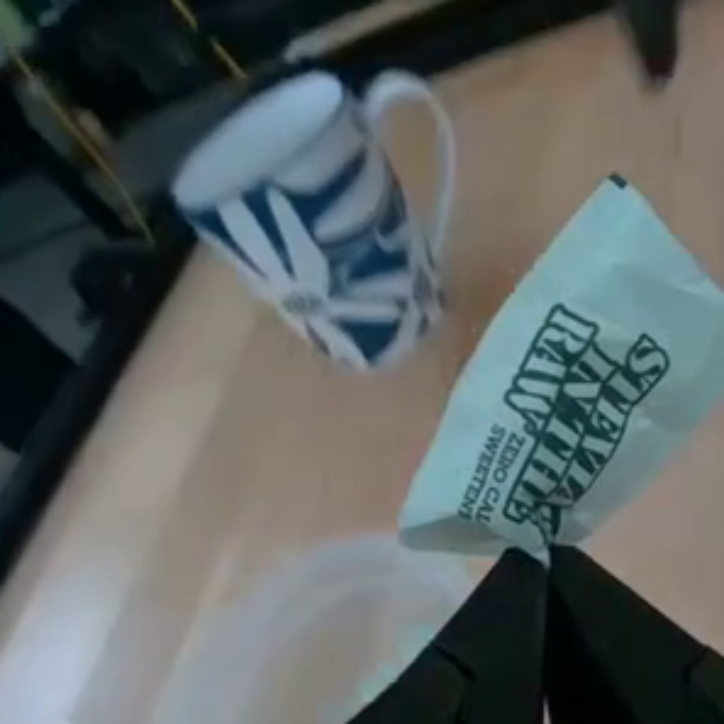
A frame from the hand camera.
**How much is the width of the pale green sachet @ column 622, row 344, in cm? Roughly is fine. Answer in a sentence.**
Measured across, the pale green sachet @ column 622, row 344 comes to 3 cm.

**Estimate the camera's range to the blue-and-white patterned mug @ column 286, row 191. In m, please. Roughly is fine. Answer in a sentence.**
The camera is separated from the blue-and-white patterned mug @ column 286, row 191 by 0.28 m.

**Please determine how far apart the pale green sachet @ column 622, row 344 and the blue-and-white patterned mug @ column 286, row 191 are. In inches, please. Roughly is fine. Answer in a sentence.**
The distance separating the pale green sachet @ column 622, row 344 and the blue-and-white patterned mug @ column 286, row 191 is roughly 8 in.

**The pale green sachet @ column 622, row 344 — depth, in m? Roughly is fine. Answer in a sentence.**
The distance between the lens and the pale green sachet @ column 622, row 344 is 0.10 m.

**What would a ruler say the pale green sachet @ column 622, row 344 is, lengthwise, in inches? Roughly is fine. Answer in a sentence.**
Based on the photo, the length of the pale green sachet @ column 622, row 344 is estimated at 2 in.

